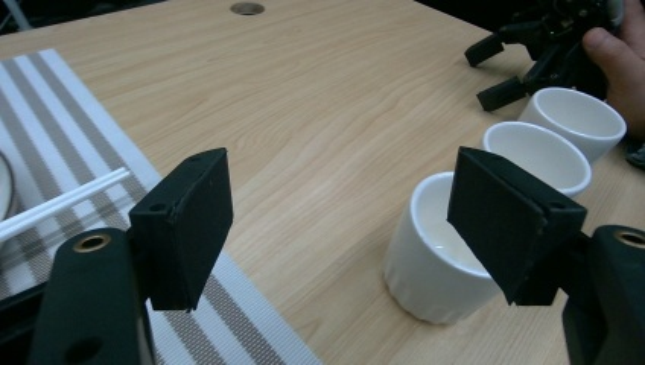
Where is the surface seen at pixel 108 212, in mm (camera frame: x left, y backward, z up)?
(150, -230, -21)

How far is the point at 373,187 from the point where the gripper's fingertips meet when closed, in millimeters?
160

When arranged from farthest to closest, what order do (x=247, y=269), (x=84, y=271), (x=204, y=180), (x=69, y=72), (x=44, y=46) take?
1. (x=44, y=46)
2. (x=69, y=72)
3. (x=247, y=269)
4. (x=204, y=180)
5. (x=84, y=271)

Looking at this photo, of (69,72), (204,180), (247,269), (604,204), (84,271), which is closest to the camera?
(84,271)

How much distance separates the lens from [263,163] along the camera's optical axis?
0.273 m

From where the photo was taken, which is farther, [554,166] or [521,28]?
[521,28]

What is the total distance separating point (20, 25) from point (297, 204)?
1.469 metres

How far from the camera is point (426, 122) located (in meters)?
0.328

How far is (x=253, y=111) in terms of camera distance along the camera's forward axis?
318mm

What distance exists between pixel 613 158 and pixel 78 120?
0.496 meters

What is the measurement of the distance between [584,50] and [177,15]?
0.471 metres

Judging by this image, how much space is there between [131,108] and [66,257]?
28.7 centimetres

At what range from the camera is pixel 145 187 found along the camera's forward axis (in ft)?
0.808

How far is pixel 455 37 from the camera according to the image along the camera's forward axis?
0.468 meters

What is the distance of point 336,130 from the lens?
12.15 inches

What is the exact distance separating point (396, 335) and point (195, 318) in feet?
0.378

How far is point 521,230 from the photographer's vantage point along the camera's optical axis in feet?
0.256

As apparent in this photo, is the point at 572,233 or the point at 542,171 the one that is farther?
the point at 542,171

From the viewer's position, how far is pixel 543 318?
20.3 cm

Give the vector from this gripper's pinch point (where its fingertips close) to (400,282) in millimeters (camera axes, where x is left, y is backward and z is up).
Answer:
(-39, -77, -60)

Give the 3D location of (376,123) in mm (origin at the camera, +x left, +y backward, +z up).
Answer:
(-52, -319, 57)

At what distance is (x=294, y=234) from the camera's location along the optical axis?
22.9 centimetres

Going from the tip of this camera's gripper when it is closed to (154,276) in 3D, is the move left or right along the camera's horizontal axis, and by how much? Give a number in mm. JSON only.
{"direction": "left", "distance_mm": 43}

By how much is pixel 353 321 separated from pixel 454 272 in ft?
0.241

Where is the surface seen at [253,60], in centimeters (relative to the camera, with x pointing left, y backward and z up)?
(8.1, -38.2, 14.2)

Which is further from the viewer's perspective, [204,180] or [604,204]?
[604,204]

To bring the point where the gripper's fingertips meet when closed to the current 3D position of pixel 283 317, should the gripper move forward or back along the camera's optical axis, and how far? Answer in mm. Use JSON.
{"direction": "forward", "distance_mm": 84}
